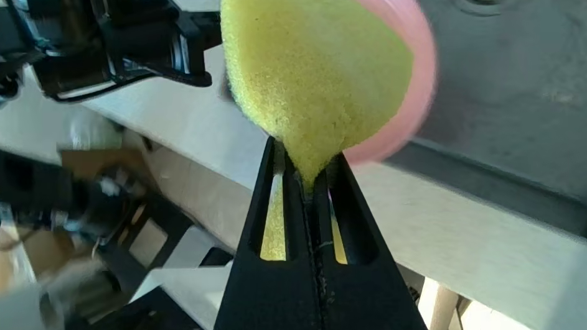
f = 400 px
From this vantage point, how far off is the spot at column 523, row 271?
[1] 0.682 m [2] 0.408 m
[2] 0.408 m
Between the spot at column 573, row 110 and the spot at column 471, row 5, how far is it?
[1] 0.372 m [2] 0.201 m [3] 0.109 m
[2] 0.201 m
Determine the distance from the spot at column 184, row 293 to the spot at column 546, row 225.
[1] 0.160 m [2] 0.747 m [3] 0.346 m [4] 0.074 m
[3] 0.346 m
